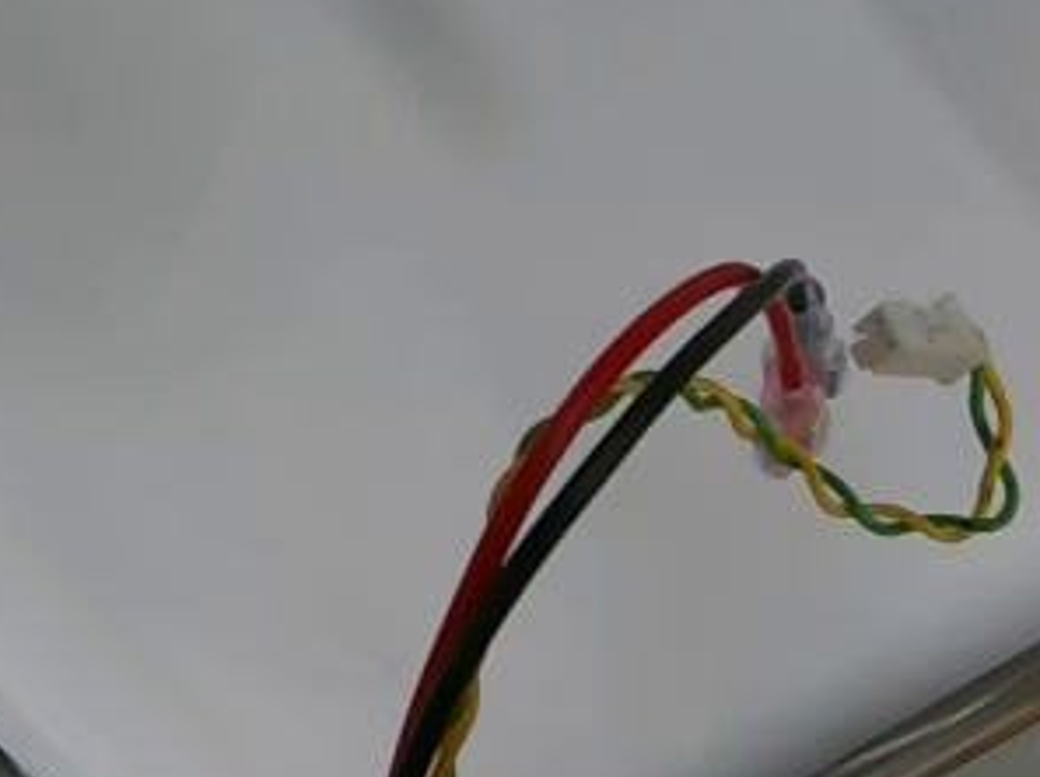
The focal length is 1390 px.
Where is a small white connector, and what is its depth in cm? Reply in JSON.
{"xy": [940, 341], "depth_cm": 19.6}
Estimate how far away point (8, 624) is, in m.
0.232
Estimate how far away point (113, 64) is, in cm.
19.9
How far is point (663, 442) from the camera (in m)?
0.206
